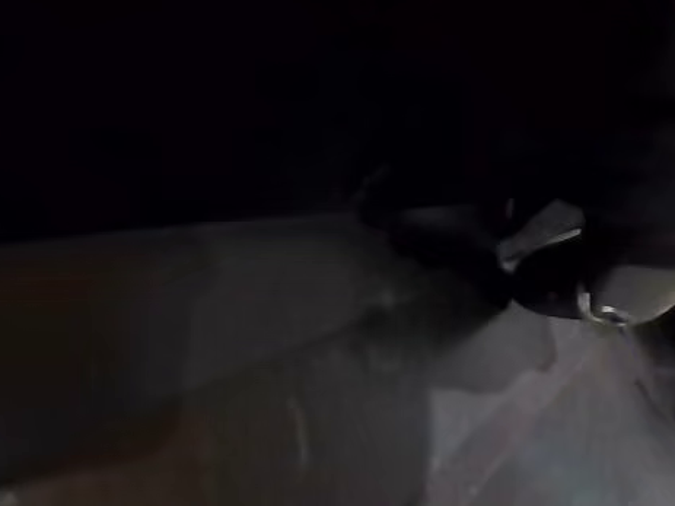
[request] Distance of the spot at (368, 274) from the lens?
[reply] 8.5 cm
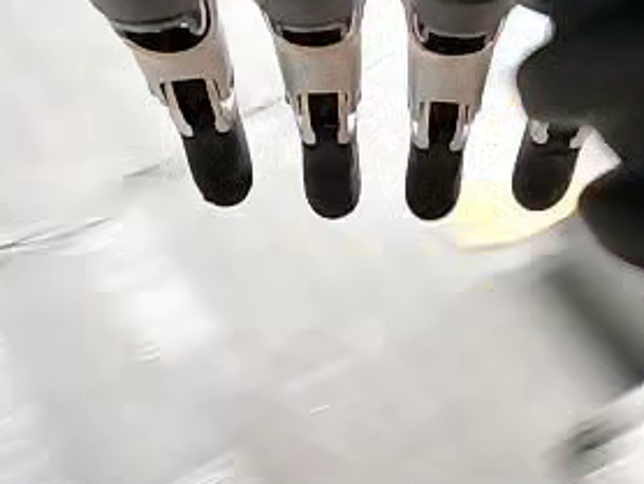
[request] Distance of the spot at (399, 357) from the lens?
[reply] 96.0 cm
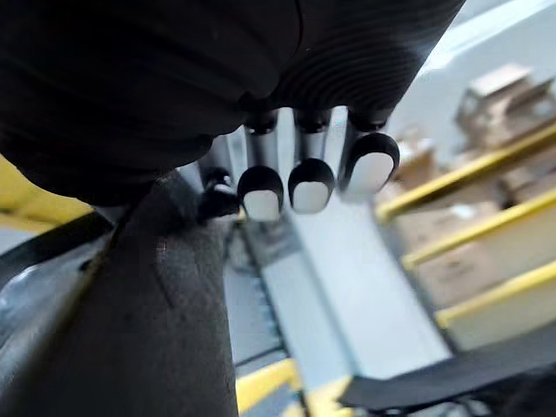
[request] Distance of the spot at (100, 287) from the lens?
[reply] 5.4 cm
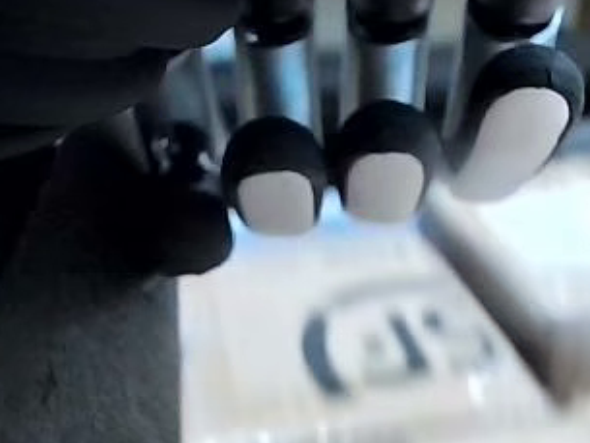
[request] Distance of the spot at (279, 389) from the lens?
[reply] 27.1 cm
